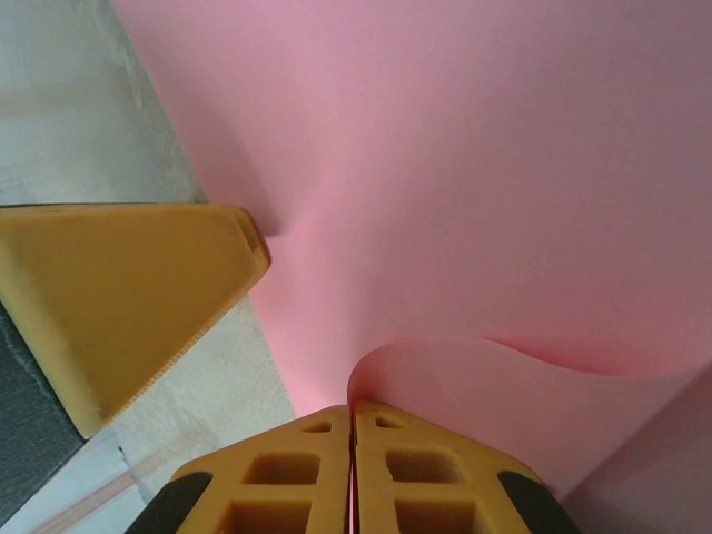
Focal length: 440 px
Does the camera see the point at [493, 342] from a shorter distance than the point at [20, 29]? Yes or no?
Yes
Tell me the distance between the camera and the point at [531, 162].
4.8 cm
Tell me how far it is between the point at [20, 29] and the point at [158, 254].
16.3 cm
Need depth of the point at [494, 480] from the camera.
6.2 cm
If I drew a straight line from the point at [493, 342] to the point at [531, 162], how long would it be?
2.6 cm
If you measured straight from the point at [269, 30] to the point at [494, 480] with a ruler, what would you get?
7.6 cm
